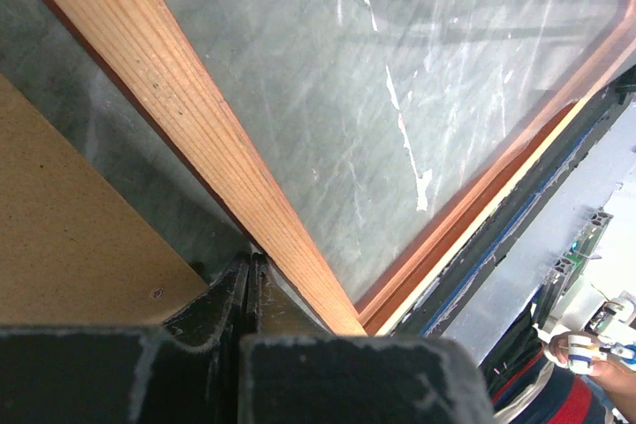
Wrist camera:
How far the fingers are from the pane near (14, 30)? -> 10.2 cm
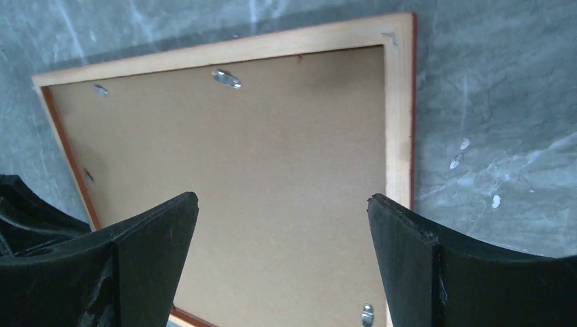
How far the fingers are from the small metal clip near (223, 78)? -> 13.4 cm
